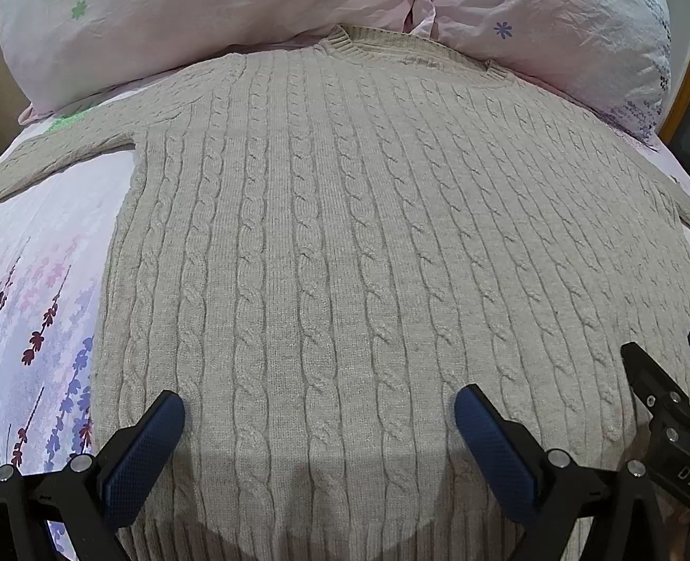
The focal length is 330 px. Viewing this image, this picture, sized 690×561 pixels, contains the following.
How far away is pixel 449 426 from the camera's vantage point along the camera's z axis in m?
0.110

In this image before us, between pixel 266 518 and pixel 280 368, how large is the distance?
0.192ft

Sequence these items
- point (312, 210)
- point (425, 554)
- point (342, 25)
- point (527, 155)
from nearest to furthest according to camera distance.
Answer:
point (425, 554)
point (312, 210)
point (527, 155)
point (342, 25)

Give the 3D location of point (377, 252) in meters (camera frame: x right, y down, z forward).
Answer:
(0.015, -0.013, 0.150)

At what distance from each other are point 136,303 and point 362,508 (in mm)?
130

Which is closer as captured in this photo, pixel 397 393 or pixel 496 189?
pixel 397 393

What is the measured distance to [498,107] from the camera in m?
0.245

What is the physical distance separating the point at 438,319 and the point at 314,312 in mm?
52

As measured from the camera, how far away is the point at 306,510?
0.305 ft

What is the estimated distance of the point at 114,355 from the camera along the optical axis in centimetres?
11.4

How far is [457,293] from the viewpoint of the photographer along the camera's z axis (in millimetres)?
140

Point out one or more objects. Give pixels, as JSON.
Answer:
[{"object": "beige cable-knit sweater", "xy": [348, 252]}, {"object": "pink floral bedsheet", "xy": [5, 284]}]

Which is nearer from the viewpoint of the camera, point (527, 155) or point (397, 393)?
point (397, 393)

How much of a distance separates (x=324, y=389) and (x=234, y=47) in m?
0.412

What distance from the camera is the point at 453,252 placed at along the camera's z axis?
152 millimetres

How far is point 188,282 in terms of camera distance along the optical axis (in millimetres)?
135

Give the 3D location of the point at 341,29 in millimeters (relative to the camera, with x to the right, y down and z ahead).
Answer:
(4, -313, 317)

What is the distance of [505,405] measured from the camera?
0.373 ft
